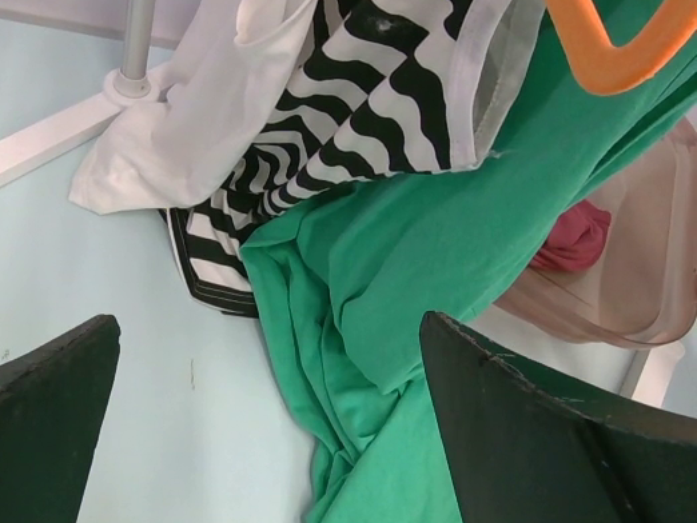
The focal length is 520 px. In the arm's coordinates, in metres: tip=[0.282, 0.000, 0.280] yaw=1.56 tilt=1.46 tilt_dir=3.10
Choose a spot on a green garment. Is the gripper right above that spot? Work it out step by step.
Green garment: at (347, 270)
Spot straight below the gripper: (178, 489)
Error right in the picture ≈ 0.100 m
Error up in the picture ≈ 0.136 m
Picture right, in the arm's axes = (cos(yaw), sin(yaw)) = (cos(1.56), sin(1.56)) = (0.011, 1.000)
Picture up, in the arm's axes = (-sin(yaw), cos(yaw)) = (-1.000, 0.011)
Move = error right · picture right + error up · picture up = 0.100 · (0.011, 1.000) + 0.136 · (-1.000, 0.011) = (-0.135, 0.101) m
Target = tip + move = (0.282, 0.000) + (-0.135, 0.101) = (0.147, 0.101) m
Length of the move = √((-0.135)² + 0.101²) = 0.169 m
Lined up (within 0.02 m)? 0.169 ≥ 0.02, so no
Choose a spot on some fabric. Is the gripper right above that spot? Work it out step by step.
Fabric: at (407, 80)
Spot straight below the gripper: (178, 489)
Error right in the picture ≈ 0.070 m
Error up in the picture ≈ 0.139 m
Picture right, in the arm's axes = (cos(yaw), sin(yaw)) = (cos(1.56), sin(1.56)) = (0.011, 1.000)
Picture up, in the arm's axes = (-sin(yaw), cos(yaw)) = (-1.000, 0.011)
Move = error right · picture right + error up · picture up = 0.070 · (0.011, 1.000) + 0.139 · (-1.000, 0.011) = (-0.138, 0.072) m
Target = tip + move = (0.282, 0.000) + (-0.138, 0.072) = (0.144, 0.072) m
Length of the move = √((-0.138)² + 0.072²) = 0.156 m
Lined up (within 0.02 m)? 0.156 ≥ 0.02, so no
